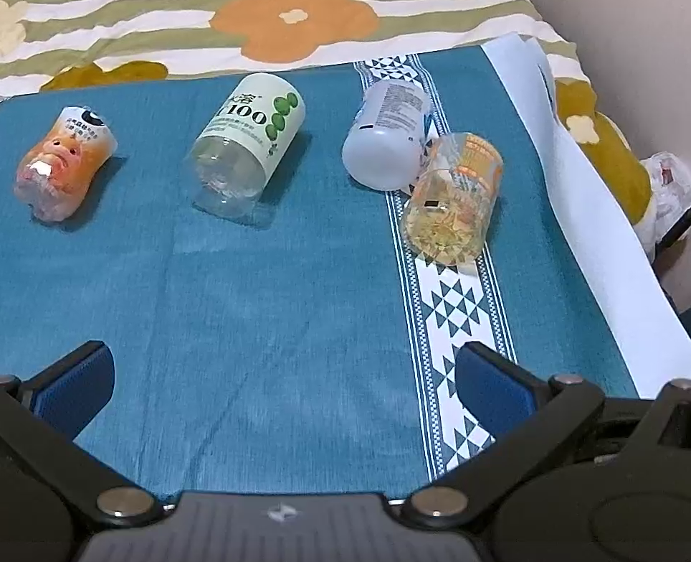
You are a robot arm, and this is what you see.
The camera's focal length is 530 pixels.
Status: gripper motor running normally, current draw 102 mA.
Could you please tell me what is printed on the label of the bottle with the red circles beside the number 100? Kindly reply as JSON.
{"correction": "The circles beside the number are green, not red", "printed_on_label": "the number 100 and green circles, along with other text"}
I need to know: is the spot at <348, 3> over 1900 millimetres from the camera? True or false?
False.
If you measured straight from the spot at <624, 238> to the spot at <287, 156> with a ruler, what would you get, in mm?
279
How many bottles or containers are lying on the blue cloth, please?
Four containers
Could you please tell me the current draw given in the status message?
102 mA
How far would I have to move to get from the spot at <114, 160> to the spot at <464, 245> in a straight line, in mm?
307
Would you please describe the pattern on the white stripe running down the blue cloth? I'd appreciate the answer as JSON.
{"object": "white stripe on the blue cloth", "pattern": "geometric designs made of blue triangles and diamonds"}
